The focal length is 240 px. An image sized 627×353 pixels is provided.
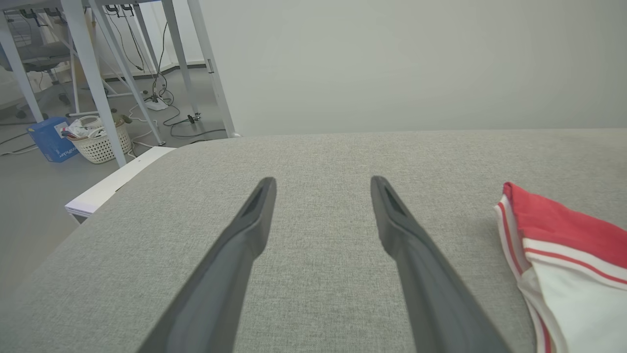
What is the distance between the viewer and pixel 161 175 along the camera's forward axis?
1.192 ft

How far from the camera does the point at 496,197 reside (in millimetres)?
247

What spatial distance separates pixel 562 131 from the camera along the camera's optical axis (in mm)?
382

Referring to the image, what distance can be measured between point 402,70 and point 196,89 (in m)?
2.00

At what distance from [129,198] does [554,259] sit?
1.497 feet

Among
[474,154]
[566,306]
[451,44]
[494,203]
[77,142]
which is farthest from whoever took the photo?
[77,142]

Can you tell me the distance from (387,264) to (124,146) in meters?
1.43

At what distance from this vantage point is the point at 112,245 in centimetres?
25.1

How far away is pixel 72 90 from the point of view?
2060mm

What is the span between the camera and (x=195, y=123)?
1471 millimetres

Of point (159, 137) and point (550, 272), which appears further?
point (159, 137)

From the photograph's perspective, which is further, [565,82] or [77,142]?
[77,142]

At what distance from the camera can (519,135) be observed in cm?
37.1

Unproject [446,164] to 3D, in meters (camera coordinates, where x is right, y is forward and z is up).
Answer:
(0.174, 0.305, 0.005)

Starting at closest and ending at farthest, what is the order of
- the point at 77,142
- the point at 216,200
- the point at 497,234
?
1. the point at 497,234
2. the point at 216,200
3. the point at 77,142

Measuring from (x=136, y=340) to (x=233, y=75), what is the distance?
0.59 metres

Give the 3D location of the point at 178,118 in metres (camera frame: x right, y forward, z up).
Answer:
(-0.881, 1.555, 0.324)

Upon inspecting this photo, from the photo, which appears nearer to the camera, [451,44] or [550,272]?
[550,272]

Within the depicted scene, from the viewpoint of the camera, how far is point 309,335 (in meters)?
0.16

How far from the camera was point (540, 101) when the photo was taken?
0.55 metres

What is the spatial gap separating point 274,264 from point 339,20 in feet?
1.69

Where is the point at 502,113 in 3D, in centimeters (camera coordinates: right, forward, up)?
(47.0, 57.6, 13.5)

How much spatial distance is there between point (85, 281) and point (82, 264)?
3.2 cm
